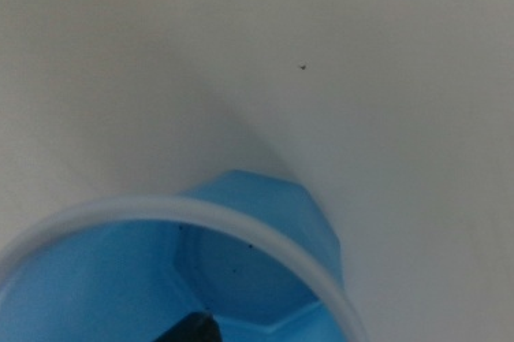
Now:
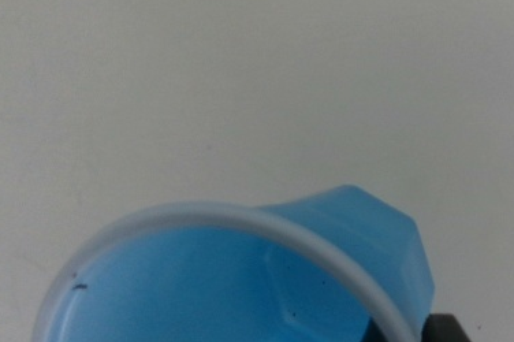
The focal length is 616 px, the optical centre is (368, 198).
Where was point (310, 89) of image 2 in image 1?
out of view
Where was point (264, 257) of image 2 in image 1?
moved
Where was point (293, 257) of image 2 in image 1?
moved
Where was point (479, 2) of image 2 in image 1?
out of view
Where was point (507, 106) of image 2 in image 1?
out of view
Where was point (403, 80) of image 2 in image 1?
out of view
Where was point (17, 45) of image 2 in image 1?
out of view
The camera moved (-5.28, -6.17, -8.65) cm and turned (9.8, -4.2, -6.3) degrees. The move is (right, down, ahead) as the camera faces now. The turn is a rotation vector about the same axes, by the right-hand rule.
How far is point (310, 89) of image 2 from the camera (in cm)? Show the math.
Match in image 1: out of view, so can't triangulate
Depth: about 25.1 cm
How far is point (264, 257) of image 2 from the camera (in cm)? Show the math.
Match in image 1: it moved, so can't triangulate
Depth: about 16.9 cm
